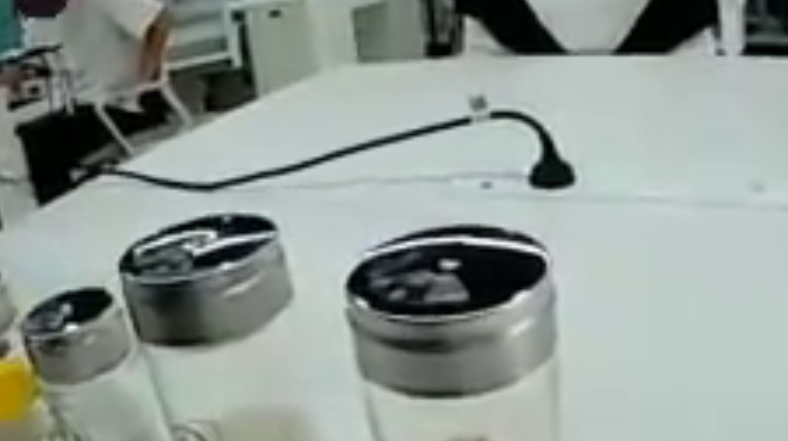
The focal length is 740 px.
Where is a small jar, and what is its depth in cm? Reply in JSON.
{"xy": [450, 306], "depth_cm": 17.0}
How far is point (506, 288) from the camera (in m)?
0.17
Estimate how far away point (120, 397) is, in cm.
26.7
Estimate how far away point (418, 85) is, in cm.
101.4
